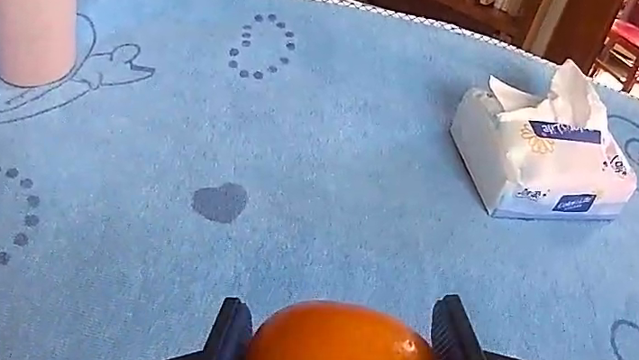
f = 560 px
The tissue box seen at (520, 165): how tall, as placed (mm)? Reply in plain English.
It's 49 millimeters tall.

